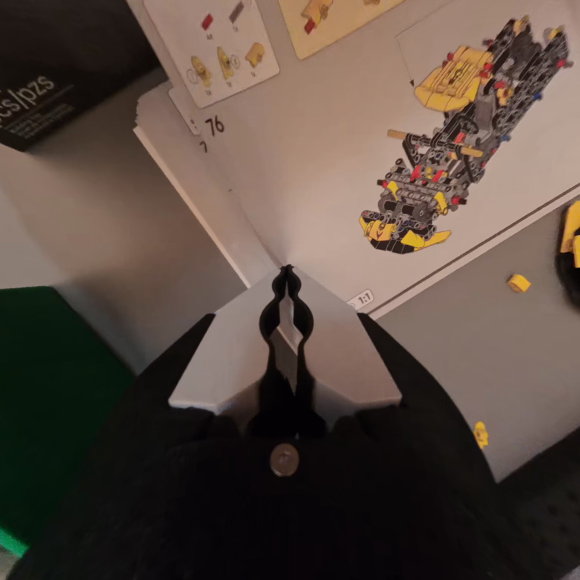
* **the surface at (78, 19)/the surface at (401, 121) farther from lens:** the surface at (401, 121)
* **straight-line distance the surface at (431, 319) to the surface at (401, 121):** 14.4 cm
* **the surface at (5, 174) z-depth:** 14.0 cm
